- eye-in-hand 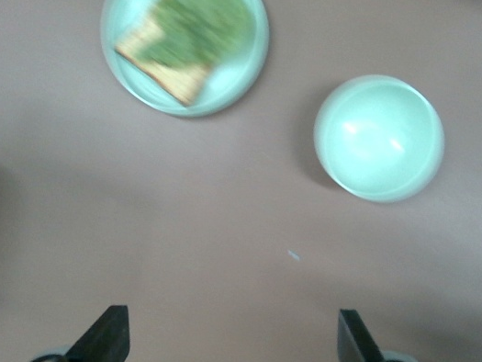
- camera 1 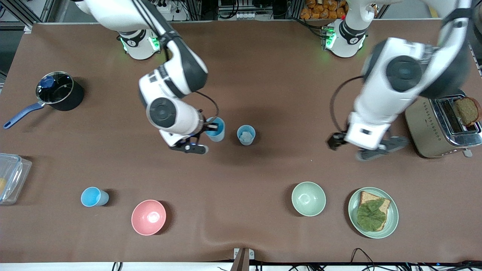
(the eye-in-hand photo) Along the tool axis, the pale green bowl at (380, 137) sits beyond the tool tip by 11 in.
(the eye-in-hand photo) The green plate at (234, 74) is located 14 in from the end effector's fingertips.
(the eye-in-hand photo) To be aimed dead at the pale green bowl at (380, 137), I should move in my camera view up.
